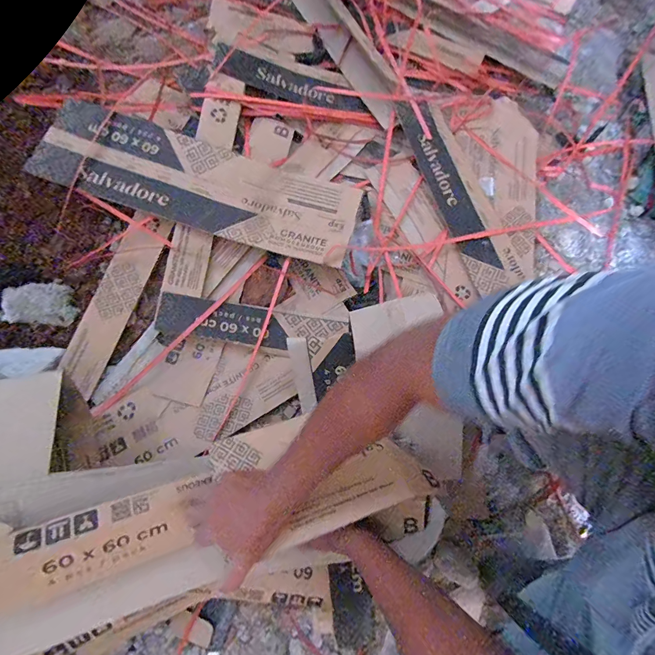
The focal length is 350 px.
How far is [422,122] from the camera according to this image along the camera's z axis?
0.727 metres

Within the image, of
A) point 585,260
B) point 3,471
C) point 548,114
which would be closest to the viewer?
point 3,471

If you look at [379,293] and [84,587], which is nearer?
[84,587]

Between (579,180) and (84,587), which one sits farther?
(579,180)

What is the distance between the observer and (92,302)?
643 mm

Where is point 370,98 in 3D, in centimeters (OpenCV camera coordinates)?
(9.0, -48.2, 73.9)

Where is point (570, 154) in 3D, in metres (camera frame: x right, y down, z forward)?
(0.529, -0.377, 0.764)

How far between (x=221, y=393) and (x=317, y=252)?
314 mm

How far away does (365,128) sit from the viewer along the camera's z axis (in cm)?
75.1

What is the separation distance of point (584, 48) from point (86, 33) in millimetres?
1180

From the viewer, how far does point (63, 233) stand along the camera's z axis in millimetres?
649

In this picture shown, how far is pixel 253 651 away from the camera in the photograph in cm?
54.3

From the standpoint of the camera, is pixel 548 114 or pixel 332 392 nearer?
pixel 332 392

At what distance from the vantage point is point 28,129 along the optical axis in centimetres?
63.4

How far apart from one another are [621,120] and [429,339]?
0.726 meters

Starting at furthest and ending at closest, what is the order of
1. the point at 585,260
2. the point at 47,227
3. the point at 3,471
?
the point at 585,260
the point at 47,227
the point at 3,471

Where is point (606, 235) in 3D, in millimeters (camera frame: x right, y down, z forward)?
(563, -186, 710)

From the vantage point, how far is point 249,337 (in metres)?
0.650

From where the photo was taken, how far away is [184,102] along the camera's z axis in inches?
29.46

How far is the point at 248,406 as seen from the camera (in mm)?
641

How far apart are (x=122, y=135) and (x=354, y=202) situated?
0.453 meters

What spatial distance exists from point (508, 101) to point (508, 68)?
123 mm

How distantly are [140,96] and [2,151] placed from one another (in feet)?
0.938
